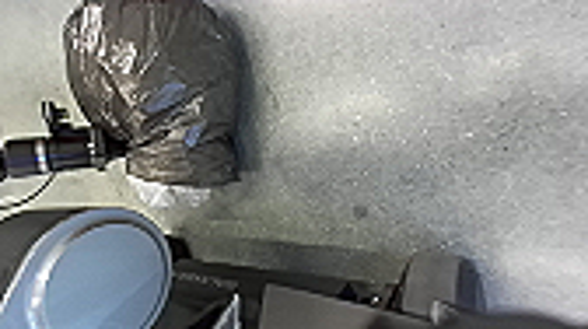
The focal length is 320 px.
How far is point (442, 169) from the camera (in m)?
0.395
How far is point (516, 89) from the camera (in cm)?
34.1
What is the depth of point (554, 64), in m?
0.320
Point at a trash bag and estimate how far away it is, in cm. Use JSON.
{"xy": [155, 57], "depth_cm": 42.1}
